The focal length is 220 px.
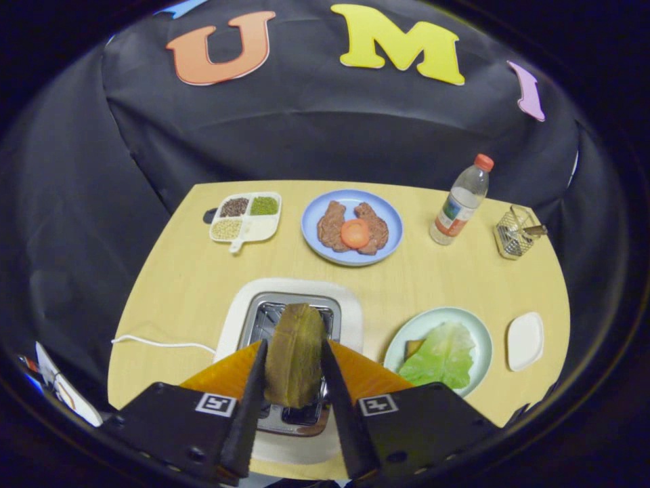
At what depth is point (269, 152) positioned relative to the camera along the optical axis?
583mm

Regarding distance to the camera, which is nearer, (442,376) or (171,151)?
(442,376)

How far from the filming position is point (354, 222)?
0.429m

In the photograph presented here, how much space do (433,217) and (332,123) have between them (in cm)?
38.6

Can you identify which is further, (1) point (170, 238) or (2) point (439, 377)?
(1) point (170, 238)

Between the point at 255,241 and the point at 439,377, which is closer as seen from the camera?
the point at 439,377

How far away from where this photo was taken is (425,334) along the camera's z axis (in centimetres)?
29.3

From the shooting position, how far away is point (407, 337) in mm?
289

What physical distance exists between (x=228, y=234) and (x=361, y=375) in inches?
15.98

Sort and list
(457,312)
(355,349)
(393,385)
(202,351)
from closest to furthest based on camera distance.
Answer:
(393,385)
(355,349)
(202,351)
(457,312)

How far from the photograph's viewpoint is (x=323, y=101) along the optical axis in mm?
455

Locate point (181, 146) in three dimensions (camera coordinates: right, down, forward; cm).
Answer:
(-45.0, -36.9, 52.0)

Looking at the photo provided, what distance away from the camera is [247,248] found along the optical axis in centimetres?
41.8

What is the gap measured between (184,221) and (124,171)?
38.0cm

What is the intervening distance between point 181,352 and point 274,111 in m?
0.667

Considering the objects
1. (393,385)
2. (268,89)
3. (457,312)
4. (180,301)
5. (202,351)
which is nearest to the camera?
(393,385)

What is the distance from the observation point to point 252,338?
16.3cm

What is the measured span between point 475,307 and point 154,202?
1.043 metres

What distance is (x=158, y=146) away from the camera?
495 mm

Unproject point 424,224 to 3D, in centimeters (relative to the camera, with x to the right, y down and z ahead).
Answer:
(23.3, -5.4, 47.1)

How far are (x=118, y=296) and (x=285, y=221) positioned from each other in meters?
0.717

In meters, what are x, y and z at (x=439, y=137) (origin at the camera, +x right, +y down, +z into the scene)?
(0.352, -0.359, 0.502)

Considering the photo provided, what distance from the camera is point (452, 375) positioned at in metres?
0.219
